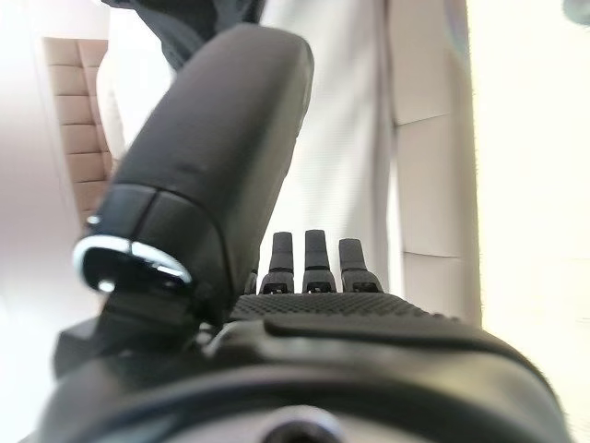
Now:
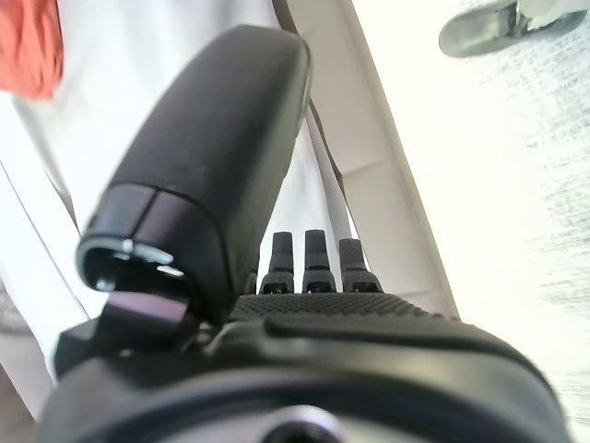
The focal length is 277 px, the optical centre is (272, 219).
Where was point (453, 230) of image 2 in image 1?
[523, 221]
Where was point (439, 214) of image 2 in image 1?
[513, 201]
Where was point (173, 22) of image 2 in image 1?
out of view
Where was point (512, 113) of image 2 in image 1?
out of view
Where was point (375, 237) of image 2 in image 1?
[415, 194]
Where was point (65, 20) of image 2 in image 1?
out of view
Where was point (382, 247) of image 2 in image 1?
[418, 205]
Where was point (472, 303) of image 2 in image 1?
[517, 304]
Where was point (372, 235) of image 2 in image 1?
[412, 191]
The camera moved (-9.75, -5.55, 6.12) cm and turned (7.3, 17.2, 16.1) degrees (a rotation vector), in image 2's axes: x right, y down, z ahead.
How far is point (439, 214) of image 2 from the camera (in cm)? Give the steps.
Same point in image 1: (513, 201)
Lens distortion: small
With the camera's turn undone = (513, 201) rotated by (-7.3, -17.2, -16.1) degrees = (387, 192)
Shift in x = 387 - 439 = -52 px
Pixels from centre = 387 - 272 = 115 px
Depth = (focal length * move right - pixels from centre * move ahead) / shift = (277 * (-9.75) - 115 * 6.12) / (-52) = (-2700.75 - 703.8) / (-52) = -3404.55 / (-52) = 65.5 cm
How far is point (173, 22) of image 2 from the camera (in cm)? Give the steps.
Same point in image 1: out of view, so can't triangulate
Depth ≈ 37.4 cm
